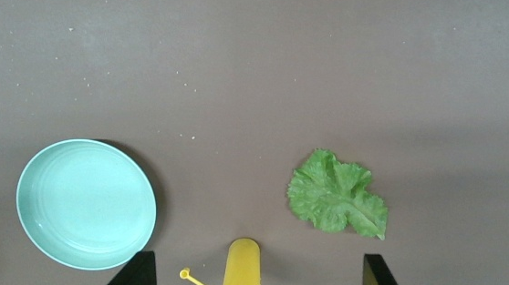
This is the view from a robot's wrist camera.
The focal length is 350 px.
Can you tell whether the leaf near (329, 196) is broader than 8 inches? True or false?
False.
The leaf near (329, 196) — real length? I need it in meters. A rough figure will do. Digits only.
0.16
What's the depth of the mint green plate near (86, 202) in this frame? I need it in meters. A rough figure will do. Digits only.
0.52
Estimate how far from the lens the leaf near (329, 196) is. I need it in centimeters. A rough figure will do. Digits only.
52
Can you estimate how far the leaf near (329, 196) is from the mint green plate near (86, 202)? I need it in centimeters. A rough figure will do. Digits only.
36
